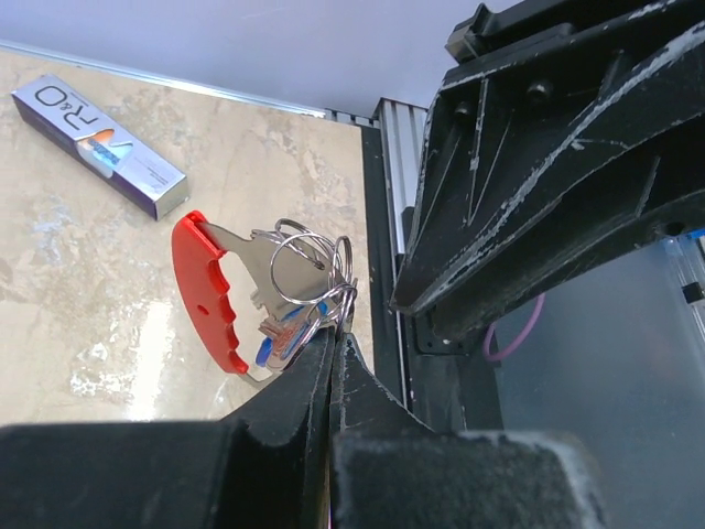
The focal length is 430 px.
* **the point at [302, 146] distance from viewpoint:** 58.3 cm
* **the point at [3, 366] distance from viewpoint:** 37.0 cm
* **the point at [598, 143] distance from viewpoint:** 10.9 cm
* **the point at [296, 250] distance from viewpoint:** 14.8 cm
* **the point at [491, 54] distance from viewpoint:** 13.9 cm
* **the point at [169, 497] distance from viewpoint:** 3.0 cm
